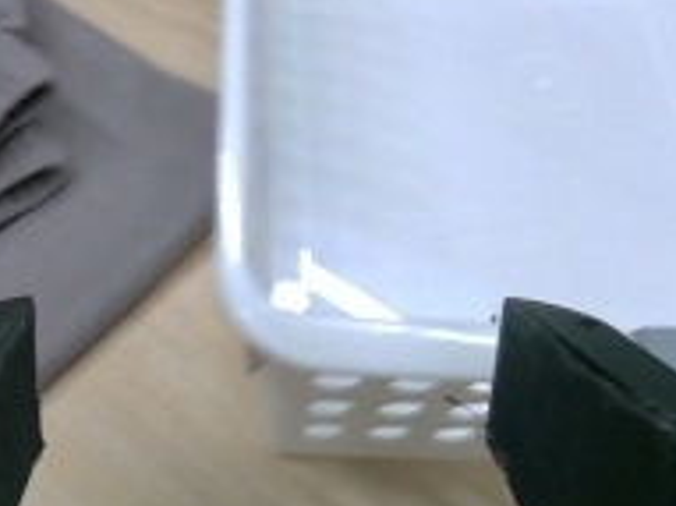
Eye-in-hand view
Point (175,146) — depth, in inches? 9.6
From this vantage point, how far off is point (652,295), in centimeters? 23.7
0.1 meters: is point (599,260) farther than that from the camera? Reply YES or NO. YES
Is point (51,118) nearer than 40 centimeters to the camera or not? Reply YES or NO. YES
